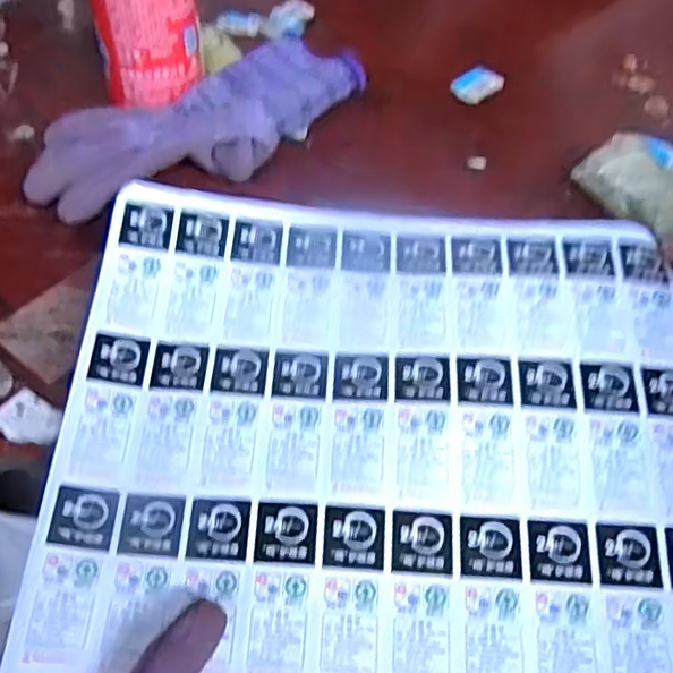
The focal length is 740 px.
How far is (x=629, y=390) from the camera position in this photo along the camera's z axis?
368 mm

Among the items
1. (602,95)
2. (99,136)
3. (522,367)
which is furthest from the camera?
(602,95)

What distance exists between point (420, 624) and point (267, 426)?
0.388ft

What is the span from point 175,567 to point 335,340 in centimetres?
14.3

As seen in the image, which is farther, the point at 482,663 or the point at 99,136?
the point at 99,136

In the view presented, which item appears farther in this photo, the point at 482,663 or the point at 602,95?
the point at 602,95

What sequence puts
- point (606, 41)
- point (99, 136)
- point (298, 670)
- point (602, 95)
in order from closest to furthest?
point (298, 670) → point (99, 136) → point (602, 95) → point (606, 41)

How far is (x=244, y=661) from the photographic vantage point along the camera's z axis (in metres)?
0.289

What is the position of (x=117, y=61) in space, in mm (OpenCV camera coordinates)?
(-130, -156, 470)

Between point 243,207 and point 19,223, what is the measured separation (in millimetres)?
130

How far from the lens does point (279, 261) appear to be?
41.9cm

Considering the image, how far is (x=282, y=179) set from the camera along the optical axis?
46.8cm

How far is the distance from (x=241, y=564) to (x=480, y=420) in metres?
0.132

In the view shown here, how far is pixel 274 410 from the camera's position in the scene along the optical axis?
14.27 inches

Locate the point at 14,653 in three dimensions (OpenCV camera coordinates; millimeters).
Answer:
(-131, 129, 278)

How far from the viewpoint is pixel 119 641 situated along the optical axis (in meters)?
0.290

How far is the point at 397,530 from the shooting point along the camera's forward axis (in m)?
0.326

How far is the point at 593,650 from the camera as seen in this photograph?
29.5cm

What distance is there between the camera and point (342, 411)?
36.2cm

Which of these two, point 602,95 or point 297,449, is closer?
point 297,449

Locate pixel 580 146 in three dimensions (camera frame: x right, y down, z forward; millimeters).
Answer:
(151, -111, 496)

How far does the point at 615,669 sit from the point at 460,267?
21.9 centimetres

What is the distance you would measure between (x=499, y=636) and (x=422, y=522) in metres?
0.059
